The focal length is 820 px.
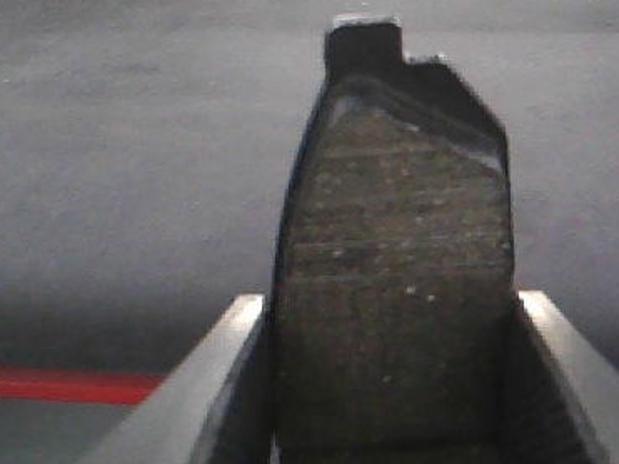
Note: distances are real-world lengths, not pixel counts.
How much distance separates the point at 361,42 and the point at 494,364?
5.1 cm

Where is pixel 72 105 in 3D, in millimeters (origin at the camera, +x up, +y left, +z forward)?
(152, 281, 1012)

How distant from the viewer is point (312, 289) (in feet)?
0.39

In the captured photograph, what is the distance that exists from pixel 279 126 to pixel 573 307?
42.2cm

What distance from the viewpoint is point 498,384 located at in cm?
12.4

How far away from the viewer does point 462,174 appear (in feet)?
0.39

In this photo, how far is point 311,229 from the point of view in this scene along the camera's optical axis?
0.389 ft

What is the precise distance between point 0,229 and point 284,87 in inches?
15.54

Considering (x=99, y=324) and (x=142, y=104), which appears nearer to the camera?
(x=99, y=324)

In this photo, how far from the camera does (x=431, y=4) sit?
132.7cm

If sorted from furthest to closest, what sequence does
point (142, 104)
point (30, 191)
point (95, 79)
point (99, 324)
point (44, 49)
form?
1. point (44, 49)
2. point (95, 79)
3. point (142, 104)
4. point (30, 191)
5. point (99, 324)

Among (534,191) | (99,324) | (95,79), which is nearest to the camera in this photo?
(99,324)

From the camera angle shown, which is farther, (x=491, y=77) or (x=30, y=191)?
(x=491, y=77)

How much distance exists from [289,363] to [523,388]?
1.32 inches

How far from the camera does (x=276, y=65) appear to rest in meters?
1.10

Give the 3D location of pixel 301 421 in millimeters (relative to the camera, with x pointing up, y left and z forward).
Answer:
(-28, 1, 127)

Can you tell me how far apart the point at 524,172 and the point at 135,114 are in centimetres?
45.5

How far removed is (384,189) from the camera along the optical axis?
117 millimetres

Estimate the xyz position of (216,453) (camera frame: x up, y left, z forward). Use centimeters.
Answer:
(-2.3, 0.9, 9.1)

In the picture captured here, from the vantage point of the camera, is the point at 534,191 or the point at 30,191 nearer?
the point at 534,191

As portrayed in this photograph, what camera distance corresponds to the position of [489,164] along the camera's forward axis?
0.388 feet

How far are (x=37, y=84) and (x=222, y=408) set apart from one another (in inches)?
41.67

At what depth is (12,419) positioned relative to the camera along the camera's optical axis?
5.398 ft
